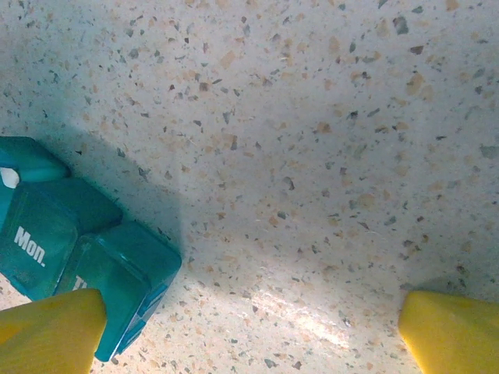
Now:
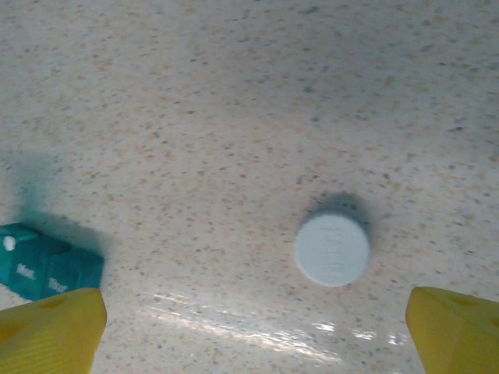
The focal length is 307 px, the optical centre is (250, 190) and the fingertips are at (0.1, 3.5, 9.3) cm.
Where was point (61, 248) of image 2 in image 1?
[103, 217]
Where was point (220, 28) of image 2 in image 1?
out of view
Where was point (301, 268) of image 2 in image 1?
out of view
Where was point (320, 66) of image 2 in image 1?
out of view
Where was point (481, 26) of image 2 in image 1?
out of view
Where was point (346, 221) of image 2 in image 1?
out of view
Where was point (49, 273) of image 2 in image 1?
[75, 265]
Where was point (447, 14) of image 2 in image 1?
out of view
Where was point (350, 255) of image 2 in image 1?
out of view
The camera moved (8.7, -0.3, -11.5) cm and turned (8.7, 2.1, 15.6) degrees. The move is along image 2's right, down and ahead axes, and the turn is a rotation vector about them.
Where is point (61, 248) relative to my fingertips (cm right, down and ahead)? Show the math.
Same point in image 1: (103, 217)
Lens distortion: small
Corrected for the turn = (103, 217) rotated by (-8.7, -2.1, -15.6) degrees = (103, 308)
Disparity in y = 308 - 248 = 60 px
Pixels from centre = 308 - 190 = 118 px
Depth = (focal length · move down - pixels from centre · move ahead) / disparity = (307 · (-0.3) - 118 · (-11.5)) / 60 = (-92.1 - (-1357)) / 60 = 1264.9 / 60 = 21.1 cm
Right of the camera ≈ -13.2 cm
Down from the camera ≈ 4.1 cm
From the fingertips = (right, down, depth) - fingertips = (-13.2, 4.1, 21.1) - (0.1, 3.5, 9.3) = (-13.3, 0.6, 11.8) cm
Would closing now pinch that exact spot? no
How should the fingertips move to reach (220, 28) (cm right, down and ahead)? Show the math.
Same point in image 1: out of view, so can't triangulate
Depth by eye ≈ 18.5 cm
Right of the camera ≈ -1.9 cm
Down from the camera ≈ -9.9 cm
From the fingertips = (right, down, depth) - fingertips = (-1.9, -9.9, 18.5) - (0.1, 3.5, 9.3) = (-2.0, -13.4, 9.2) cm
Would closing now pinch that exact spot? no
